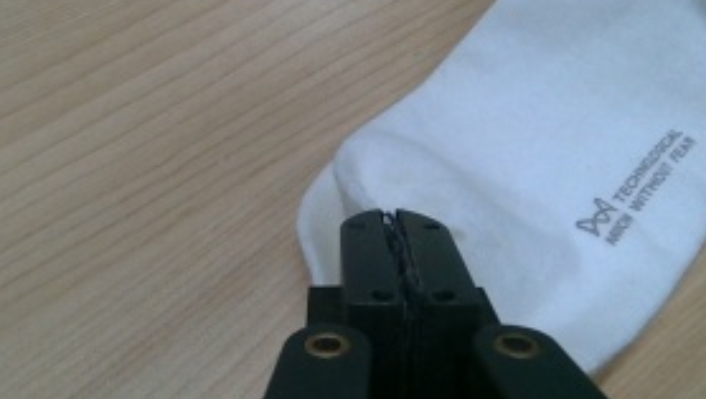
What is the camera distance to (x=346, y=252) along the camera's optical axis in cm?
8.9

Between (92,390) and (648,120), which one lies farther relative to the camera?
(648,120)

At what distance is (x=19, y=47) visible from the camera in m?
0.180

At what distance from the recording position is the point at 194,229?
0.147 metres

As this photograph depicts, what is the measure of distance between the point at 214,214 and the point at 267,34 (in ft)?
0.221

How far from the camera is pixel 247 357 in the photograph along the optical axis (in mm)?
130

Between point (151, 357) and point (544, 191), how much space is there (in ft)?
0.338

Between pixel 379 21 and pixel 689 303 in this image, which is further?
pixel 379 21

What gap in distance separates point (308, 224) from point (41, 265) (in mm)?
72

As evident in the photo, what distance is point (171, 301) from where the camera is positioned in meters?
0.137

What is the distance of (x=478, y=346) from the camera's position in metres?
0.070

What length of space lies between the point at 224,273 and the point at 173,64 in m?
0.075

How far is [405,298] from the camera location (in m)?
0.082

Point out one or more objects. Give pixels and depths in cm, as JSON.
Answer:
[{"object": "table", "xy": [49, 113], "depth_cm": 16.7}, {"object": "white sock", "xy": [580, 113], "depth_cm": 15.2}]

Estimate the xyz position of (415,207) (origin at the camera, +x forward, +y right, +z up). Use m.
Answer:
(0.119, 0.013, -0.002)

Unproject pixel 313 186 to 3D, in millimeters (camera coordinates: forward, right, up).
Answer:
(147, -11, 3)

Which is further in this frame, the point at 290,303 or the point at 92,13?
the point at 92,13

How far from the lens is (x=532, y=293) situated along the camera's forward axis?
0.360ft
